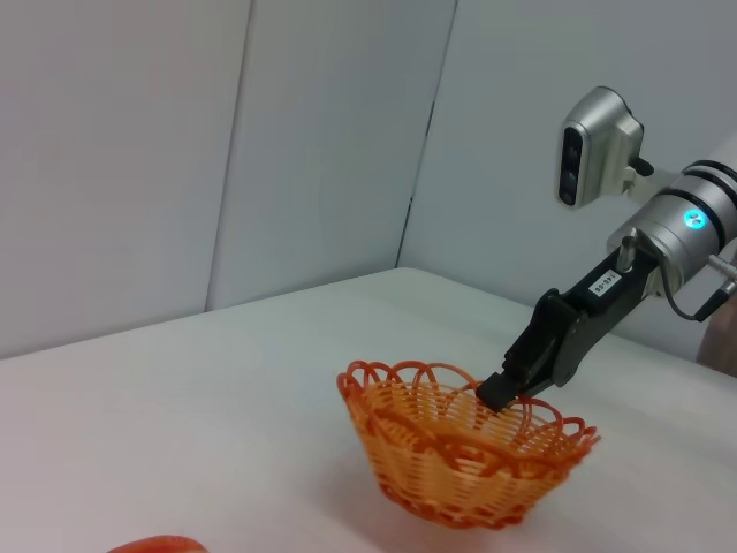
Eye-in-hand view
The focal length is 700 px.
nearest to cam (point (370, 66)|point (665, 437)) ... point (665, 437)
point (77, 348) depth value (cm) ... 50.3
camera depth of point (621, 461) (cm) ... 51.4
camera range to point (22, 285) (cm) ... 46.1
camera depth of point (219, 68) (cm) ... 55.3
